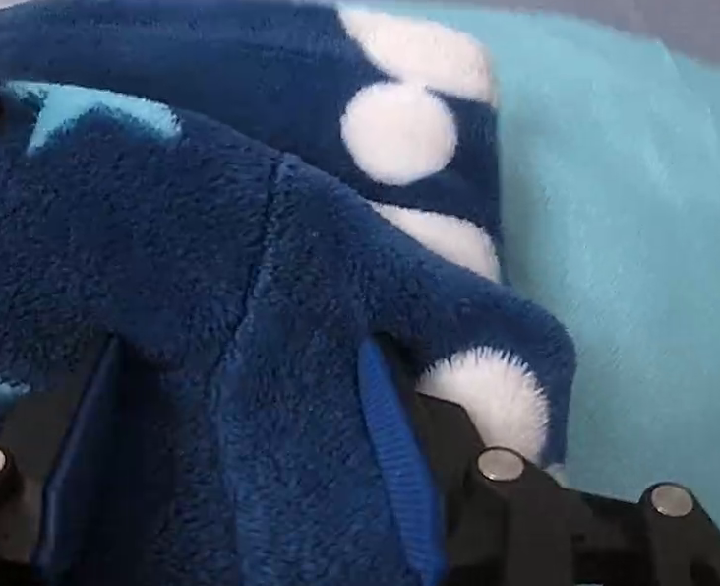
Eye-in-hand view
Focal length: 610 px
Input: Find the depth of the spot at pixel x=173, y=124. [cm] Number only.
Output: 13
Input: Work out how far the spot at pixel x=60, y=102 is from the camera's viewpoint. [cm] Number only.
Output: 13
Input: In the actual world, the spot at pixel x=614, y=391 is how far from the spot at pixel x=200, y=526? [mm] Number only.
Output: 118
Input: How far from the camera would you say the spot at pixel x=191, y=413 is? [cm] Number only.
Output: 10
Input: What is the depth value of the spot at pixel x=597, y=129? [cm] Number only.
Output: 21
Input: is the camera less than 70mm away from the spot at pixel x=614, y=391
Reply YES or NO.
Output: NO
